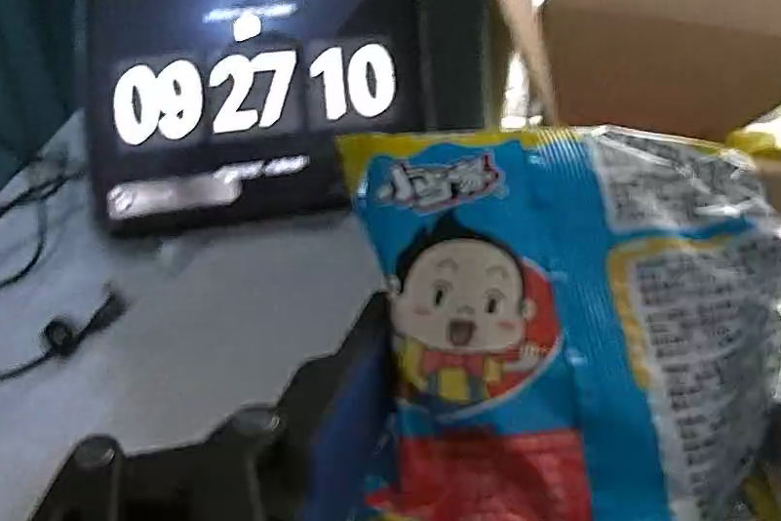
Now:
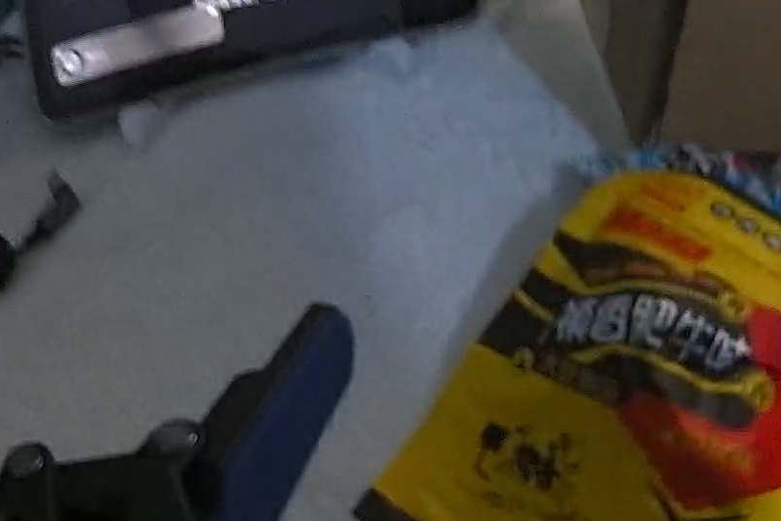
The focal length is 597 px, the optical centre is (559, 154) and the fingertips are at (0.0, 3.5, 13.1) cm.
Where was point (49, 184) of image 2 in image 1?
[104, 290]
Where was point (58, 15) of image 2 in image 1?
[112, 164]
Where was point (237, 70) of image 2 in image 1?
[247, 223]
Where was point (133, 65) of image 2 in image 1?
[167, 210]
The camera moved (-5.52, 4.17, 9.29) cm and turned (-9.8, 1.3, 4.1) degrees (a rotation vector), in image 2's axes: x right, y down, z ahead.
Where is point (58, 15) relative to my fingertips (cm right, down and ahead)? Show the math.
Match in image 1: (112, 164)
Lens distortion: too large to triangulate
Depth ≈ 20.2 cm
Right of the camera ≈ -23.8 cm
Down from the camera ≈ -6.6 cm
From the fingertips = (right, down, depth) - fingertips = (-23.8, -6.6, 20.2) - (0.0, 3.5, 13.1) = (-23.8, -10.1, 7.1) cm
Between the fingers? no
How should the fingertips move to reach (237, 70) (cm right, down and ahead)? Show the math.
Match in image 1: (247, 223)
Lens distortion: too large to triangulate
Depth ≈ 26.4 cm
Right of the camera ≈ -16.1 cm
Down from the camera ≈ -4.2 cm
From the fingertips = (right, down, depth) - fingertips = (-16.1, -4.2, 26.4) - (0.0, 3.5, 13.1) = (-16.1, -7.7, 13.3) cm
Between the fingers? no
